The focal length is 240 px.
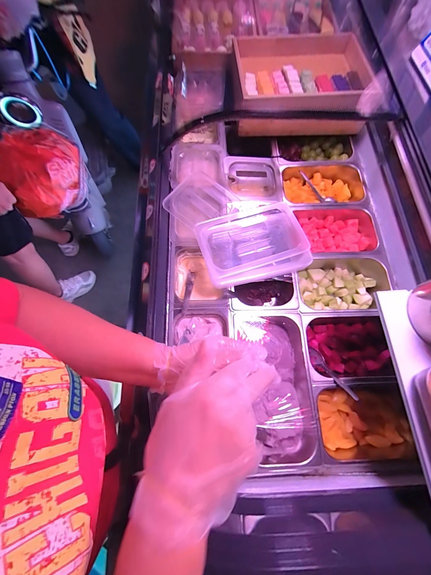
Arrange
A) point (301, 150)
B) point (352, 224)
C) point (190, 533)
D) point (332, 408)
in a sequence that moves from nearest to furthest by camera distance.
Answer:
point (190, 533) → point (332, 408) → point (352, 224) → point (301, 150)

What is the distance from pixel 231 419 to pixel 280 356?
1.428ft

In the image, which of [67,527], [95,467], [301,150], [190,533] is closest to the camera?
[190,533]

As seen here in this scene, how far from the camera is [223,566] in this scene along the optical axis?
32.8cm

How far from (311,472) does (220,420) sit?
0.451m

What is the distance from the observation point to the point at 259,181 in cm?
75.0

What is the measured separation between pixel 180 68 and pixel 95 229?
84.8 centimetres

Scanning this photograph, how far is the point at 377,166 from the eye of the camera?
752mm

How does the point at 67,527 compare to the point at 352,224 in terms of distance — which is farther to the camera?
the point at 352,224

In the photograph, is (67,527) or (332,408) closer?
(67,527)

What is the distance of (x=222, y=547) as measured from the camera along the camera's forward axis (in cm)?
34.0

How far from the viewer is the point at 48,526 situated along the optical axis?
0.193 meters

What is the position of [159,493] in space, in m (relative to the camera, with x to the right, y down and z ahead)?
(-0.042, 0.155, 0.178)

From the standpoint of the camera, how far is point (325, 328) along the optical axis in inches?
25.28

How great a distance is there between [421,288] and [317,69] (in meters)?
0.936

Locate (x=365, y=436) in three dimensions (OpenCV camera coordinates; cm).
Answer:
(35.3, 35.0, 55.6)

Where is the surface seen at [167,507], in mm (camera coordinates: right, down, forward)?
(-35, 160, 172)

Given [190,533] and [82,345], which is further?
[82,345]

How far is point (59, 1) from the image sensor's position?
71.3cm

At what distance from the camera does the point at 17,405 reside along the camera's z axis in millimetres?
210

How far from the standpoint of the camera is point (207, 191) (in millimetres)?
714

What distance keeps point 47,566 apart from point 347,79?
1.215m

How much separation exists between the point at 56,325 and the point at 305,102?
0.875 m
